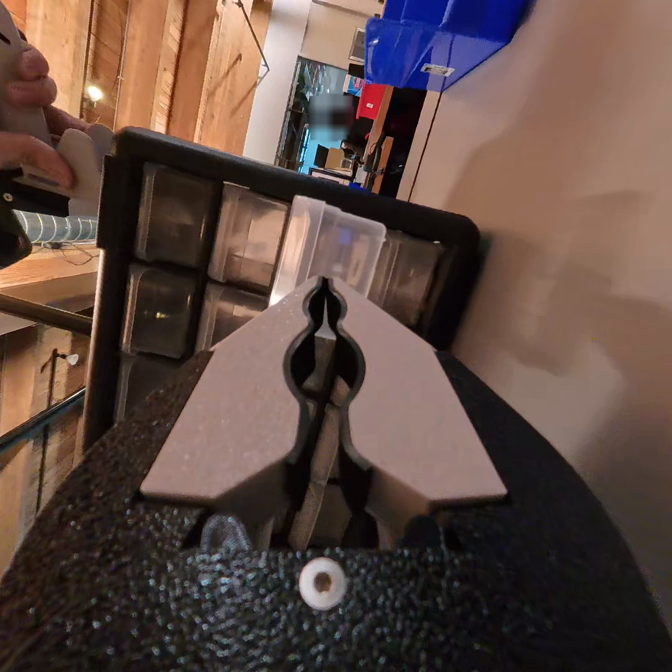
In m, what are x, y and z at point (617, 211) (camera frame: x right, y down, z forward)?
(0.087, -0.039, 0.120)

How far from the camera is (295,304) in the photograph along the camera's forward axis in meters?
0.115

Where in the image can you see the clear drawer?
(332, 242)

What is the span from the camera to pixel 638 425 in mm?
95

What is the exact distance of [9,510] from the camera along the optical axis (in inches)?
151.16

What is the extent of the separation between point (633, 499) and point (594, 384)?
0.032m

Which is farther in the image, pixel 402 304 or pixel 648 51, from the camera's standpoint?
pixel 402 304

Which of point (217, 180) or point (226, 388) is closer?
point (226, 388)

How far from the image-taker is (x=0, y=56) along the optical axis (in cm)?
22.9

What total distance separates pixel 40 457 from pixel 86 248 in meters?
2.644

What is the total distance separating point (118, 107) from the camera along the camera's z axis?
12.769 ft

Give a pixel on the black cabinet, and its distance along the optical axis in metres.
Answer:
(460, 259), 0.212 metres

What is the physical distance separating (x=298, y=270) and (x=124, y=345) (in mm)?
123

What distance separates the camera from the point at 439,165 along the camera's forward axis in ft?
1.304

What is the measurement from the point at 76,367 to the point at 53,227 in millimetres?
2625

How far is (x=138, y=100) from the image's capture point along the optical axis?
389.5 centimetres

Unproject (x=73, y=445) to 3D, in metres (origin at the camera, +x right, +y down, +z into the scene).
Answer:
(-3.430, 1.393, 4.946)

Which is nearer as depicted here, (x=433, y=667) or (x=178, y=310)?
(x=433, y=667)

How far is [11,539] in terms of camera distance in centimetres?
394.4
